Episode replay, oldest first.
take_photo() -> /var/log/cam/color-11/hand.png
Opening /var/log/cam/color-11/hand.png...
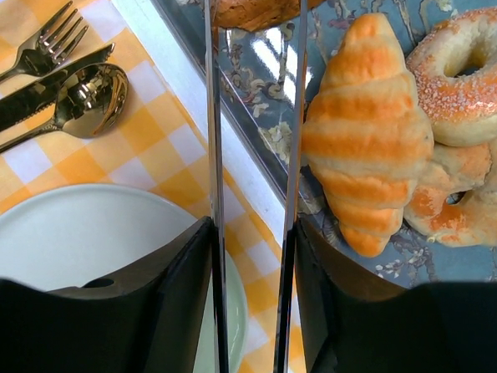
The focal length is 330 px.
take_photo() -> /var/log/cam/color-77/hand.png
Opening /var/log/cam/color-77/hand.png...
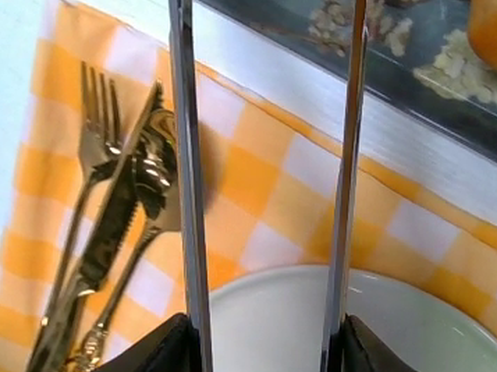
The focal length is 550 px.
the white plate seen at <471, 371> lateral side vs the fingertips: right
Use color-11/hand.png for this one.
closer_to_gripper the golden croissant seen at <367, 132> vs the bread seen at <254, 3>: the golden croissant
